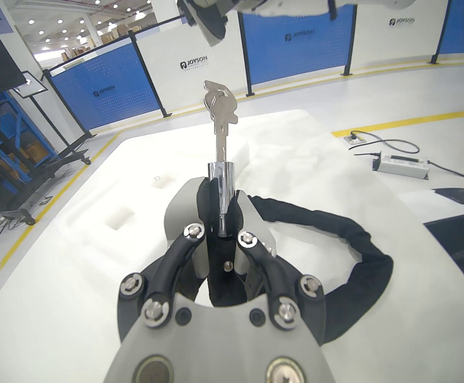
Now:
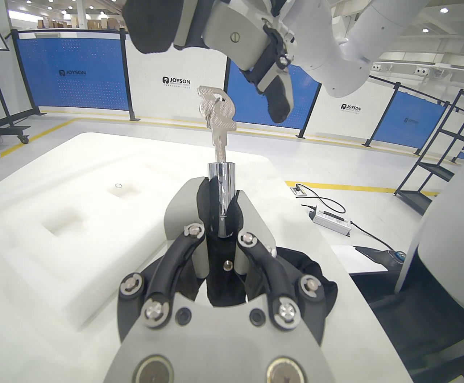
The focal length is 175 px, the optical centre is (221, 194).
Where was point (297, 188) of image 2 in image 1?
[353, 136]
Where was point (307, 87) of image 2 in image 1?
[341, 10]
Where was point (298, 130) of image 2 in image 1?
[342, 66]
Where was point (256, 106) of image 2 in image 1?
[284, 56]
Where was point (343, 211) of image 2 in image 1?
[417, 150]
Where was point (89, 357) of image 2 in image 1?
hidden
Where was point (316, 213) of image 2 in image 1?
[381, 160]
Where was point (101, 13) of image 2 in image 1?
[109, 24]
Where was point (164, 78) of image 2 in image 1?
[182, 63]
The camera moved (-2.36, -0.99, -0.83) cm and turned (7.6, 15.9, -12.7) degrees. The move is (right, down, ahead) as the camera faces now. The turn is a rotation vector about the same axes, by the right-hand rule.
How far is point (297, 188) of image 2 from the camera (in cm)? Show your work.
In image 1: (353, 136)
Lens distortion: too large to triangulate
Depth by eye ≈ 161.2 cm
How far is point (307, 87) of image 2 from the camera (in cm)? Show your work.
In image 1: (341, 10)
Lens distortion: too large to triangulate
Depth by eye ≈ 256.2 cm
